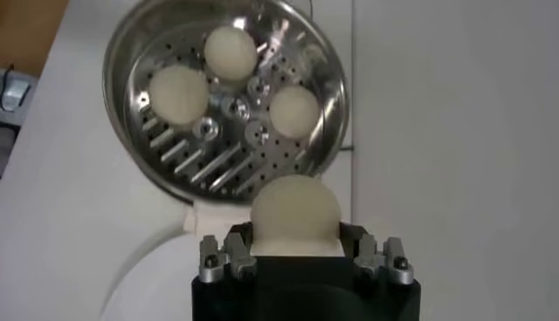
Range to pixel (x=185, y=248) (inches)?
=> 18.3 in or so.
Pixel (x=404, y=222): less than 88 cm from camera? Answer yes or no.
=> Yes
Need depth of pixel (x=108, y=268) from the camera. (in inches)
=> About 17.4 in.
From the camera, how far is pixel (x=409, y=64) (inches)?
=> 19.3 in.
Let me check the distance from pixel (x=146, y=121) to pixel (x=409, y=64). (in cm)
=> Close to 42.5 cm.
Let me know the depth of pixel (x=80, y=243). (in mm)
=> Approximately 441 mm.
